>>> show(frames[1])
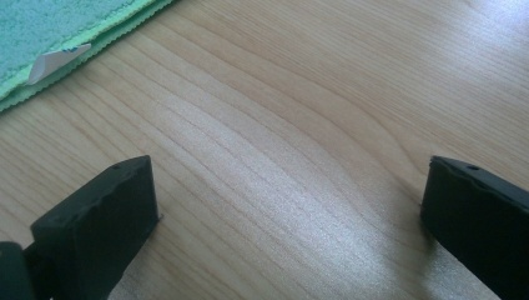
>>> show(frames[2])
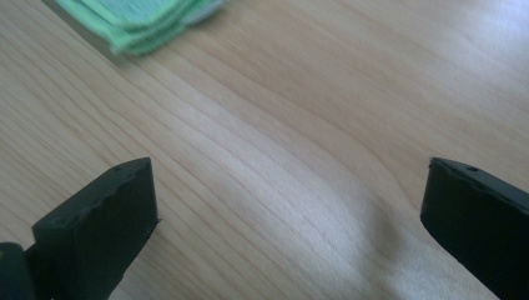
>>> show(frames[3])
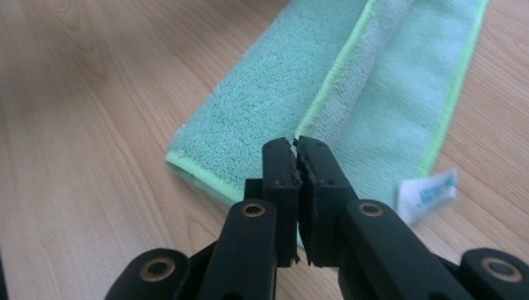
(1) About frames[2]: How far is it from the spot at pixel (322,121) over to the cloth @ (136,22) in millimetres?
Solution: About 114 millimeters, straight-line.
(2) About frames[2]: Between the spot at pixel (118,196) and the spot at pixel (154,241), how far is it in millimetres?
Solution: It's about 49 millimeters.
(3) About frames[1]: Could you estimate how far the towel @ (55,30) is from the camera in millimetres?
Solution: About 129 millimeters from the camera.
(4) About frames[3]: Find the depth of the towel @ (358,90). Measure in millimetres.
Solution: About 172 millimeters from the camera.
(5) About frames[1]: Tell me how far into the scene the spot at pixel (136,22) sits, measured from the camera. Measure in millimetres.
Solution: Around 136 millimeters.
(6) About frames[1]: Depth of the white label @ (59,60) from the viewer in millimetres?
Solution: It's 115 millimeters away.
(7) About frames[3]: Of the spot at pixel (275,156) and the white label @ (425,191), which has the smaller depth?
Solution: That would be the spot at pixel (275,156).
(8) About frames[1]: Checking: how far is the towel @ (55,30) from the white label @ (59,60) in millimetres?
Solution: They're about 26 millimeters apart.
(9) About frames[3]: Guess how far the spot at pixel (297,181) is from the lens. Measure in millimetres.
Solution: About 82 millimeters from the camera.
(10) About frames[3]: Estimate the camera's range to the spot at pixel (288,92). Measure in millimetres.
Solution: 193 millimeters or so.
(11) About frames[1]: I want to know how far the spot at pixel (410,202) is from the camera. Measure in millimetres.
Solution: The spot at pixel (410,202) sits about 99 millimeters away.
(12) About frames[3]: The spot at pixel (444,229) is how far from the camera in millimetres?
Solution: 144 millimeters or so.
